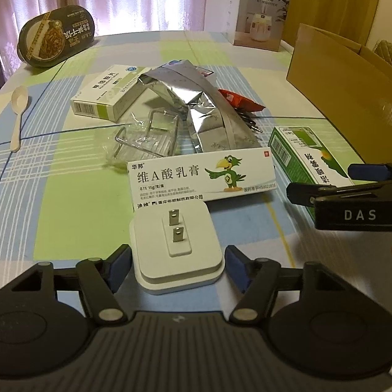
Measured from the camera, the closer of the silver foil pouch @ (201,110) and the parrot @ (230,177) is the parrot.
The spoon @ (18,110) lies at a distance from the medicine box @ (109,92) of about 16.9cm.
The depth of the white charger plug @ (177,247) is 14.0cm.
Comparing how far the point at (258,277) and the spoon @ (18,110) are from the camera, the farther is the spoon @ (18,110).
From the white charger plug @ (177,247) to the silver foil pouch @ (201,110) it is 14.0cm.
